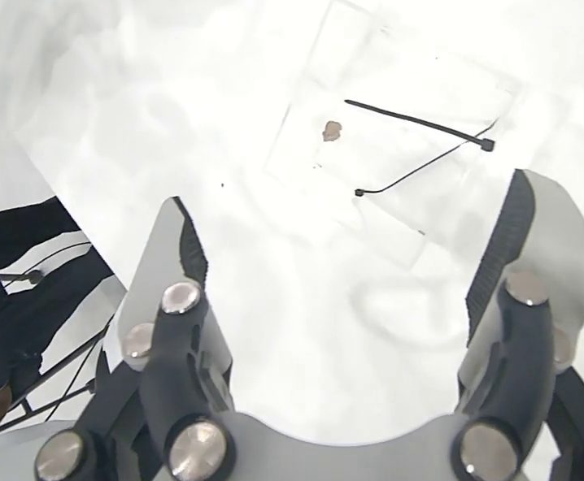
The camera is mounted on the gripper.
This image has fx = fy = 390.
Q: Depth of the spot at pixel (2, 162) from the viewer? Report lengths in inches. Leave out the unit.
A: 60.3
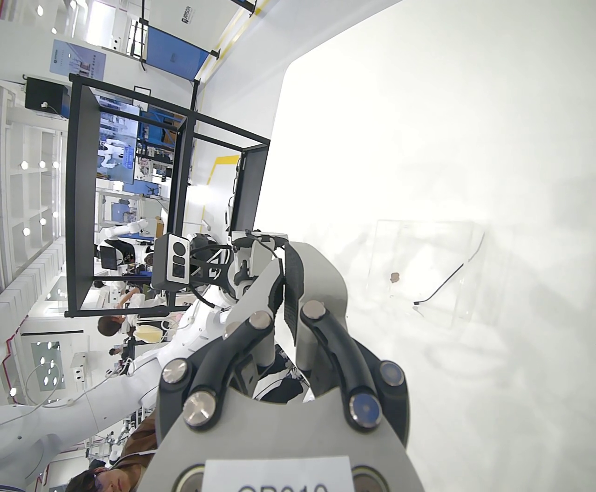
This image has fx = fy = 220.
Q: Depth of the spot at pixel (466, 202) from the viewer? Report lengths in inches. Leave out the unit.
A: 8.5
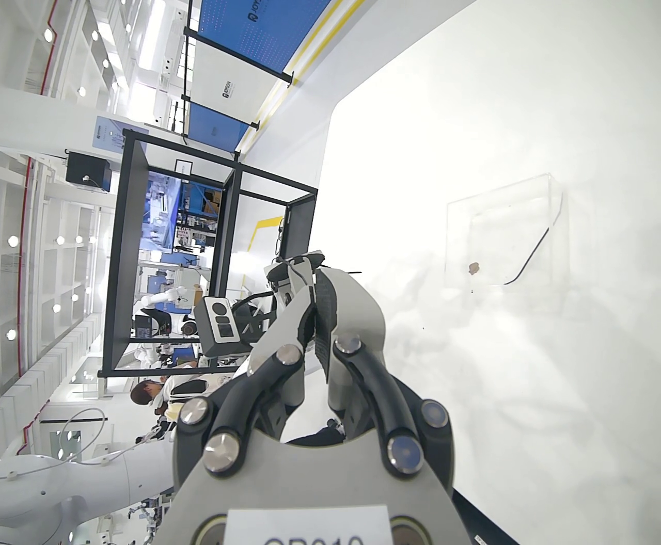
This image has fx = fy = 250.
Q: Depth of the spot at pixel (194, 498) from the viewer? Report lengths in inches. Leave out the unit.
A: 2.0
